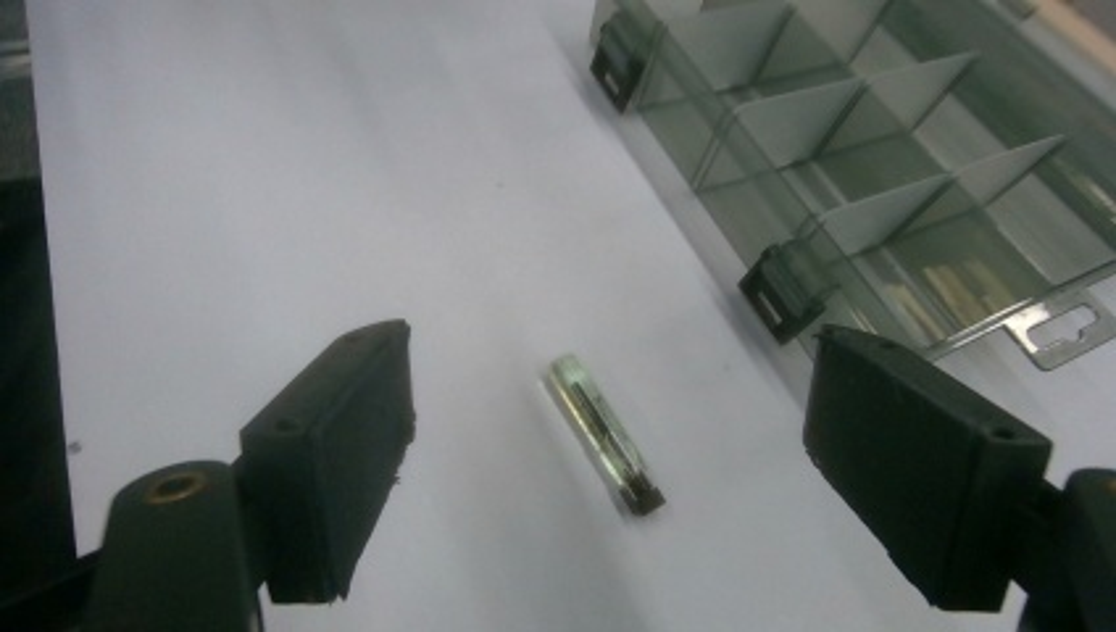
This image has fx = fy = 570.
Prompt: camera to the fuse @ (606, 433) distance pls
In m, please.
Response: 0.17 meters

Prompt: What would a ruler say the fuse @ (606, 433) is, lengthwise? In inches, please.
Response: 2 inches

